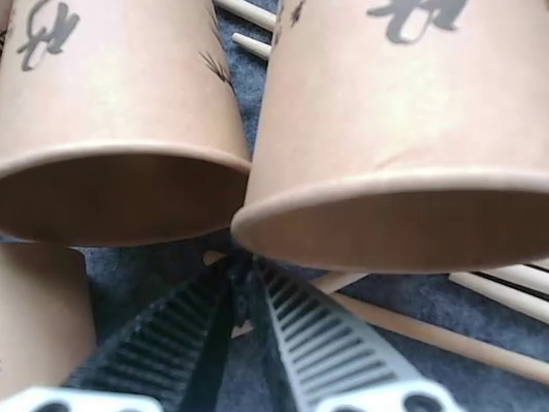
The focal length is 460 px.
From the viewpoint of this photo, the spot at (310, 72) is 9cm away.
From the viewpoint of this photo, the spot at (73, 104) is 9cm away.
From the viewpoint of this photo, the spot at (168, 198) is 16cm away.
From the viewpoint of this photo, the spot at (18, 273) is 12cm away.
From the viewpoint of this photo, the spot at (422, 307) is 14cm away.
